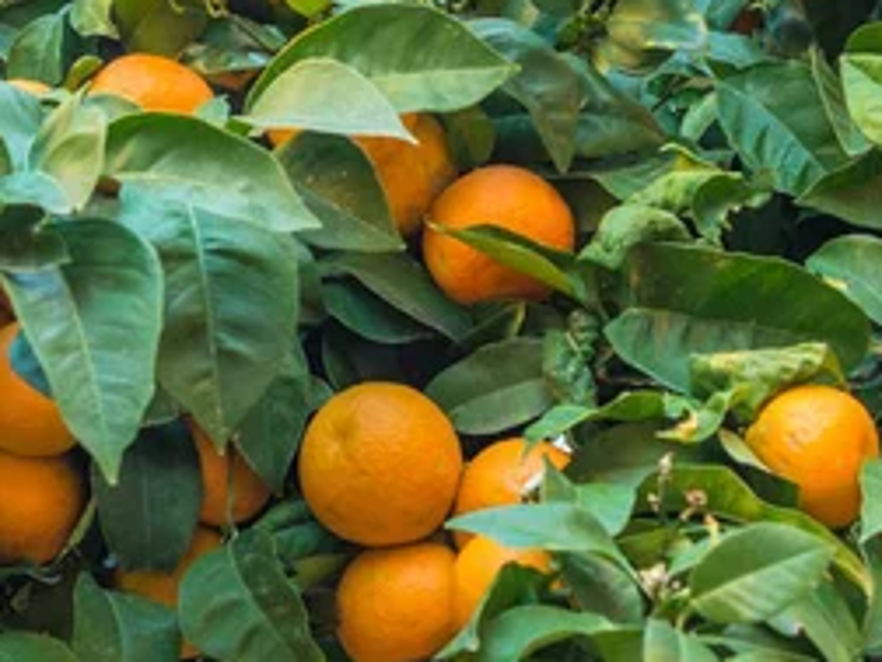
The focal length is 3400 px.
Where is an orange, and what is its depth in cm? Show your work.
Pixel: (379, 464)
Opposite edges: (334, 397), (432, 534)
Size in pixels = sqrt((432 - 334)^2 + (534 - 397)^2) = 168 px
Actual size: about 6.9 cm
Depth = focal length * actual size / size in pixels = 3400 * 6.9 / 168 = 139.6 cm
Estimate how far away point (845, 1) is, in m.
1.683
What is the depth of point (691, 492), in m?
1.330
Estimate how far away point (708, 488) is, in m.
1.335
